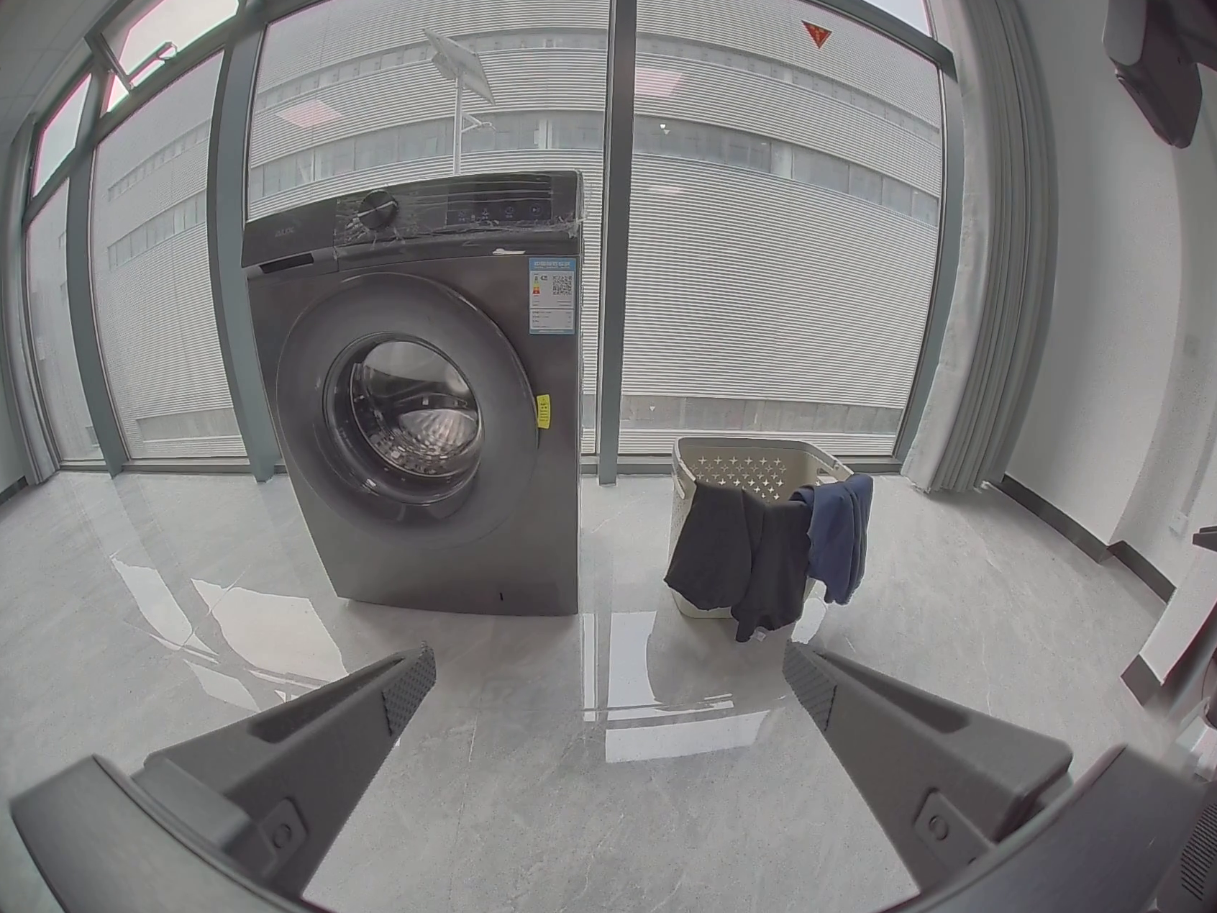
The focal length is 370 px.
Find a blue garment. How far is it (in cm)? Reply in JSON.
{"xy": [839, 523], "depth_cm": 62.6}
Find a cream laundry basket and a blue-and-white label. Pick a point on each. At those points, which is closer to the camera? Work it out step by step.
Cream laundry basket: pixel (772, 470), depth ≈ 90.0 cm
Blue-and-white label: pixel (552, 274), depth ≈ 49.4 cm
Compare the depths: 49.4 < 90.0
Answer: blue-and-white label
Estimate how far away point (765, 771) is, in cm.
48.3
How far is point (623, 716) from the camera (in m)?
0.592
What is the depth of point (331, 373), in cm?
54.3
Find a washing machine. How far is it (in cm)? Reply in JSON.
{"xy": [412, 312], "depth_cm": 49.8}
